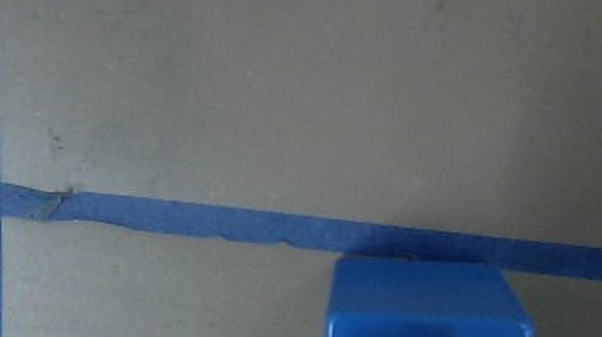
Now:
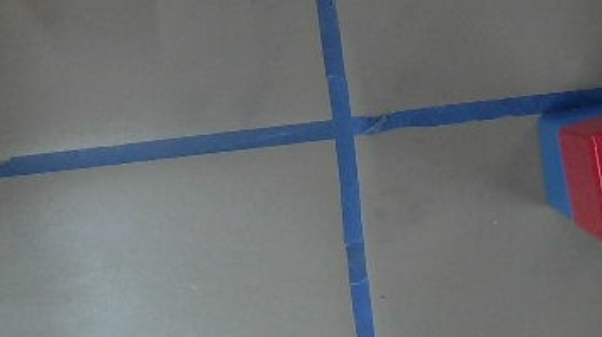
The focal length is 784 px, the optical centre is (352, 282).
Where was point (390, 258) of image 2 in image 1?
out of view
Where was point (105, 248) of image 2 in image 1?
out of view
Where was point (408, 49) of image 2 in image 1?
[117, 88]
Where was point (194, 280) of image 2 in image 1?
out of view
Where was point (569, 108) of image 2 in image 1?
[391, 255]
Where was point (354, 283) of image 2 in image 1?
out of view
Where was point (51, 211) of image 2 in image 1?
out of view
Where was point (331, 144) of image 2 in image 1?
out of view
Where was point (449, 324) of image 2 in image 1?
out of view
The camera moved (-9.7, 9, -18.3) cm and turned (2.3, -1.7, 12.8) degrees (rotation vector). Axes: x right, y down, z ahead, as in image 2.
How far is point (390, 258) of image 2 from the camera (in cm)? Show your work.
Match in image 1: out of view, so can't triangulate
Depth by eye ~ 43.0 cm
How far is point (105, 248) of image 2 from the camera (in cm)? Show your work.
Match in image 1: out of view, so can't triangulate
Depth by eye ~ 42.4 cm
